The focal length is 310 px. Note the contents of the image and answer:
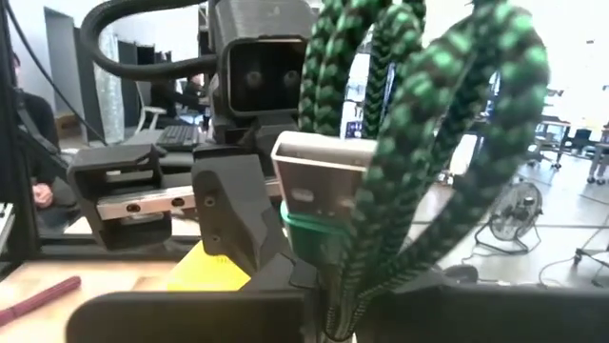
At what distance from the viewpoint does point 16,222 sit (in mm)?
510

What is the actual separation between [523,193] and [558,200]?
192.1 centimetres

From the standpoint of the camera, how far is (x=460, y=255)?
245.6 cm

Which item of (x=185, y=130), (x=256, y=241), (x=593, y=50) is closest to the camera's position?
(x=256, y=241)

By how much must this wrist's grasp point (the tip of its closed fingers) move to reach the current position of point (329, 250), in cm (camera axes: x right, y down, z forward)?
(-0.4, -0.1, -3.9)

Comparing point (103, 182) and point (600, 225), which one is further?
point (600, 225)

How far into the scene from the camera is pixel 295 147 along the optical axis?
6.1 cm

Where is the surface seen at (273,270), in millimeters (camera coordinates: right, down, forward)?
(-6, 20, 65)

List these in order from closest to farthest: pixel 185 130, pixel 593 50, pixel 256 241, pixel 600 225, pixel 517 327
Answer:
pixel 517 327
pixel 256 241
pixel 185 130
pixel 600 225
pixel 593 50

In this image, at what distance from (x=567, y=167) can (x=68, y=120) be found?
24.693ft

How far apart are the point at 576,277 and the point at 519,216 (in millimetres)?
568

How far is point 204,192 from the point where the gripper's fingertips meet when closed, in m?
0.07

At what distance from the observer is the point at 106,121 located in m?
4.44

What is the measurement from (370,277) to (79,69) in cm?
547.9

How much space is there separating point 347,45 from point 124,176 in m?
0.14

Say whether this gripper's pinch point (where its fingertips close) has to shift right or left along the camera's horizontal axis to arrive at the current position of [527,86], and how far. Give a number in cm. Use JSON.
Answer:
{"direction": "right", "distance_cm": 1.6}

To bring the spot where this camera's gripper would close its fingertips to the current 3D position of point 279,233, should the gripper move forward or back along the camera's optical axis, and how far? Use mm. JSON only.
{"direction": "forward", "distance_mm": 19}

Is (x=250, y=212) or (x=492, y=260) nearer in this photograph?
(x=250, y=212)

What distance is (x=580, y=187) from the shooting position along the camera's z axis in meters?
4.53

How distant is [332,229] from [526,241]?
11.286 ft

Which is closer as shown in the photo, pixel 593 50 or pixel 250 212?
pixel 250 212

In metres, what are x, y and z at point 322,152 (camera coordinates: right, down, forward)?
(0.004, -0.004, 0.059)

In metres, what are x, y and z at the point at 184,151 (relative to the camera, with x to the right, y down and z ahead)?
(-0.426, -0.079, 1.105)

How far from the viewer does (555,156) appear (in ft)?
15.47

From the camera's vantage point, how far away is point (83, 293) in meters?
0.47

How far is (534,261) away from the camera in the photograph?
8.094 ft

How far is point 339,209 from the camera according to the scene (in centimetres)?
6.4
